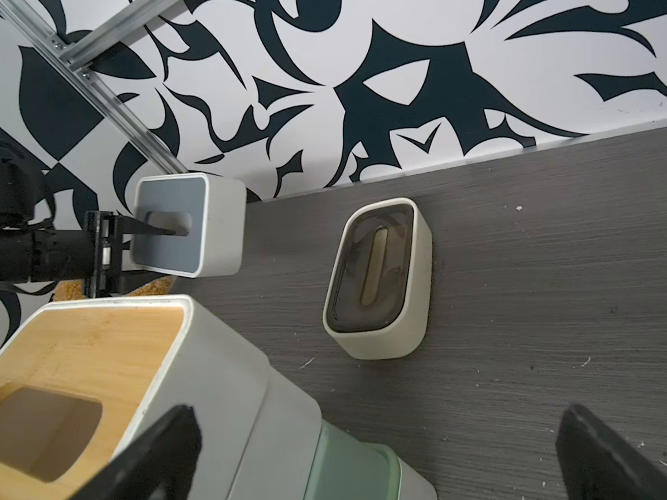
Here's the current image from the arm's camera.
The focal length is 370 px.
What forward advance puts the fingertips level with the dark lid at pixel (367, 296) in mm? 304
